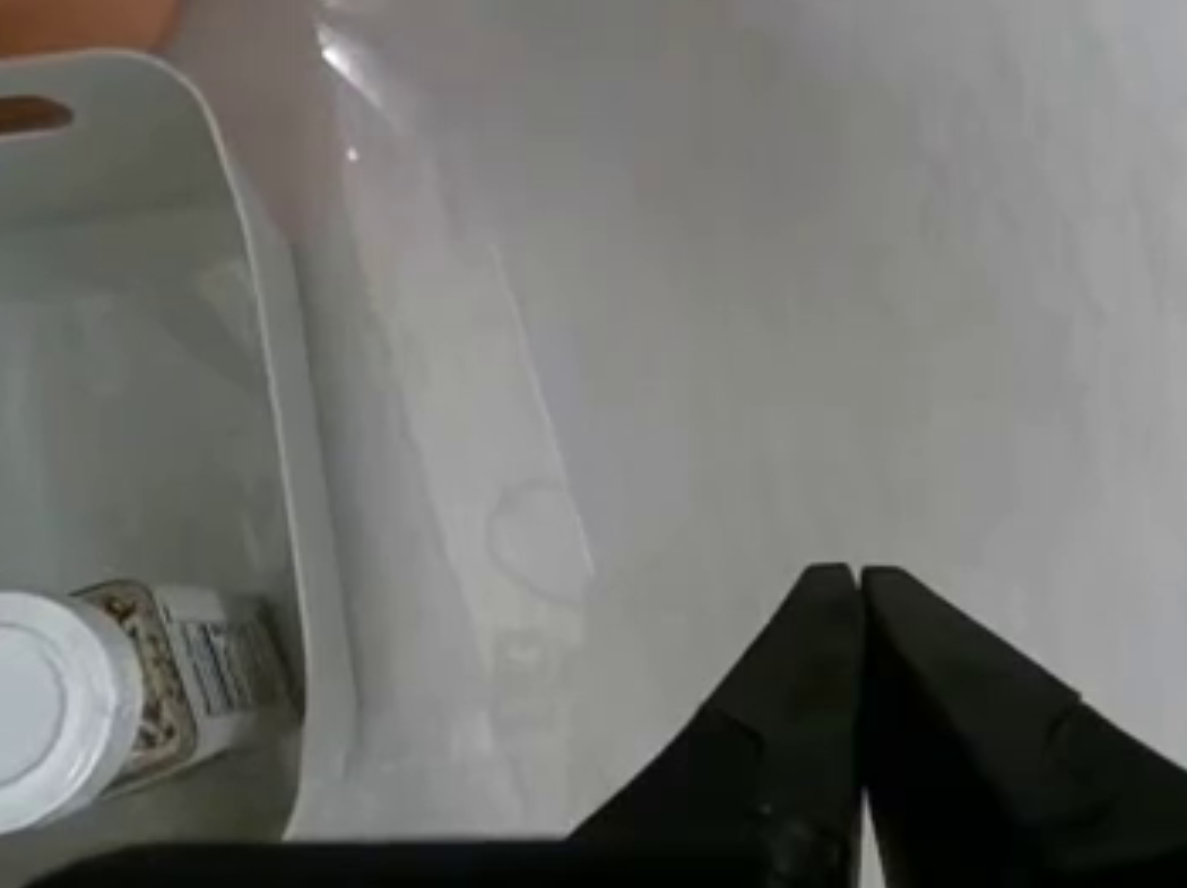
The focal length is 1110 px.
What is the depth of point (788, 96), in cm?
36.3
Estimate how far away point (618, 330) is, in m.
0.34
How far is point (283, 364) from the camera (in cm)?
28.3
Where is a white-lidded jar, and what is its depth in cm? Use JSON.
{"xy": [52, 696], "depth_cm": 20.3}
